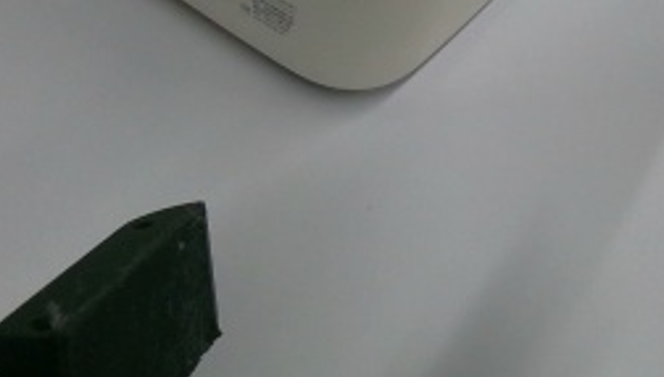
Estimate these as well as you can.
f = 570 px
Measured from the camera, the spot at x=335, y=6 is 16 cm away.
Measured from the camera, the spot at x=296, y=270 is 17 cm away.
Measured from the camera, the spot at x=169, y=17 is 22 cm away.
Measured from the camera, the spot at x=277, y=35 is 18 cm away.
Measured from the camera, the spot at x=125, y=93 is 20 cm away.
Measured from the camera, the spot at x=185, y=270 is 9 cm away.
